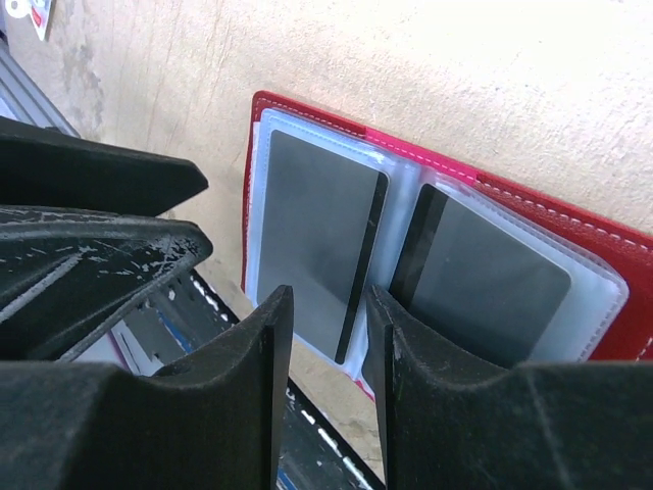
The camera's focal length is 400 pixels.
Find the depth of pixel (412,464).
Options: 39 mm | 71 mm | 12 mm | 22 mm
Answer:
71 mm
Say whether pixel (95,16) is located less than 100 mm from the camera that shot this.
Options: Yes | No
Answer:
No
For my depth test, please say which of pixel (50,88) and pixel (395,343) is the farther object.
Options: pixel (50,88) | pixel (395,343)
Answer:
pixel (50,88)
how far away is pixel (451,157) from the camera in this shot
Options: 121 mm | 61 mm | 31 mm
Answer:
121 mm
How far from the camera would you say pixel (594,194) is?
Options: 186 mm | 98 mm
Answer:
98 mm
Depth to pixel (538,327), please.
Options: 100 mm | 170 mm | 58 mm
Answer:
100 mm
